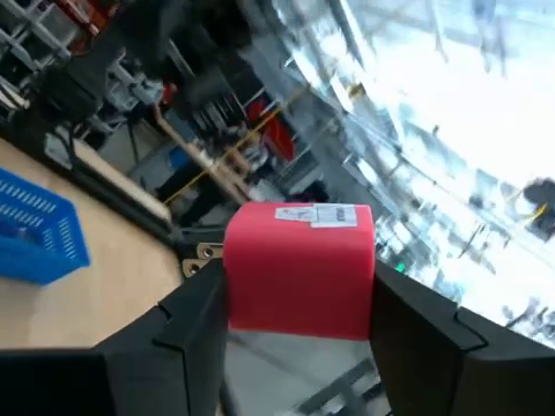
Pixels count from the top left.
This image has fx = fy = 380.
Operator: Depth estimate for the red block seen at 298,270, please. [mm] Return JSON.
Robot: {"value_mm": 92}
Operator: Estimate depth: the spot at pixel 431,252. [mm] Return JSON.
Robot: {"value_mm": 3999}
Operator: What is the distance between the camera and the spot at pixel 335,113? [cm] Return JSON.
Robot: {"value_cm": 446.8}
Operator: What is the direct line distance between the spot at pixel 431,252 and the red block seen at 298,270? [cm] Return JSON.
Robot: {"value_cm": 424.7}
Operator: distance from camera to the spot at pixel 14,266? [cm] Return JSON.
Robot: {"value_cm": 36.7}
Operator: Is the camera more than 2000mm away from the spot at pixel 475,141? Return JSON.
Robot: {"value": true}
